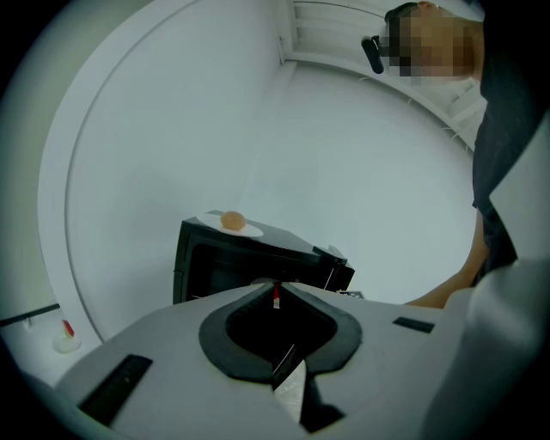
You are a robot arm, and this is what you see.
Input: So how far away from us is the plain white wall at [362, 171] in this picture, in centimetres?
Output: 89.6 centimetres
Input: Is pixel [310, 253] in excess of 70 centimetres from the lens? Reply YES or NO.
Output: NO
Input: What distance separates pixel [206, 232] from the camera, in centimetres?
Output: 23.7 centimetres
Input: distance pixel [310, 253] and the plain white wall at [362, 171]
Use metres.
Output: 0.966 metres
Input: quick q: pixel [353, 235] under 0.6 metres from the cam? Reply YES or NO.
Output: NO
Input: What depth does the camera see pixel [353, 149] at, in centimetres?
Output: 90.2 centimetres
